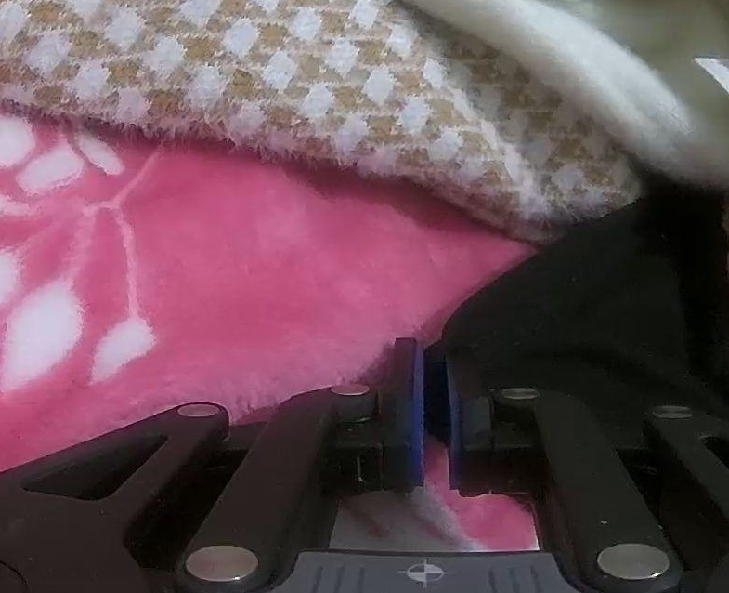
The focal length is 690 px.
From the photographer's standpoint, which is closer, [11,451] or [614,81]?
[11,451]

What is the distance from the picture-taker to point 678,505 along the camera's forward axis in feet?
0.26

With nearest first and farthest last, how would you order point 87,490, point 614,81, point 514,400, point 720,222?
point 87,490
point 514,400
point 614,81
point 720,222

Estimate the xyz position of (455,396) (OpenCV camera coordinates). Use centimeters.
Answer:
(1.4, 1.6, 11.1)

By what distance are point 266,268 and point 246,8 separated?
55 mm

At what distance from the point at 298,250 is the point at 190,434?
0.07 meters

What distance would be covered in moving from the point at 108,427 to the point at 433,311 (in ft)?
0.28

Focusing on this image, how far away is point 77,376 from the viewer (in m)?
0.10

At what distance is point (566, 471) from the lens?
0.263ft

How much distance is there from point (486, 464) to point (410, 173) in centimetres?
8.6

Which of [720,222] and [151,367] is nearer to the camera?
[151,367]

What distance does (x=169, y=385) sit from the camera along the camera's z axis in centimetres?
11.4

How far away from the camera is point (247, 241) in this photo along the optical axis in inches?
5.60

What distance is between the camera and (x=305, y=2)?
146 millimetres

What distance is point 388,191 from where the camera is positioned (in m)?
0.18

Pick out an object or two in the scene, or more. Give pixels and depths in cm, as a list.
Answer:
- black garment [575, 322]: 16.9 cm

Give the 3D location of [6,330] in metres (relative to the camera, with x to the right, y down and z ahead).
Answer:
(-0.058, 0.007, 0.102)

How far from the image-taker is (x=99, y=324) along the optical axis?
0.11 meters
